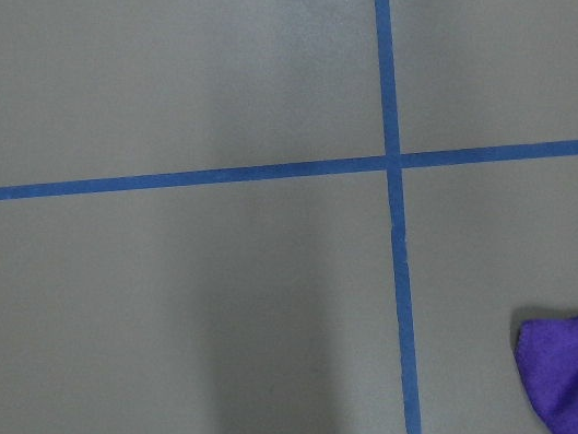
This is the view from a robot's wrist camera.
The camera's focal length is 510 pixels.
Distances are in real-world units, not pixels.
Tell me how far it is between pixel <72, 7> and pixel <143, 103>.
97 millimeters
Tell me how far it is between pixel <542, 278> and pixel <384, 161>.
128 millimeters
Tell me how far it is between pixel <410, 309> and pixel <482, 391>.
69 millimeters
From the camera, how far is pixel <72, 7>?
378 millimeters
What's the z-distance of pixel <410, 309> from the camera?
344 millimeters
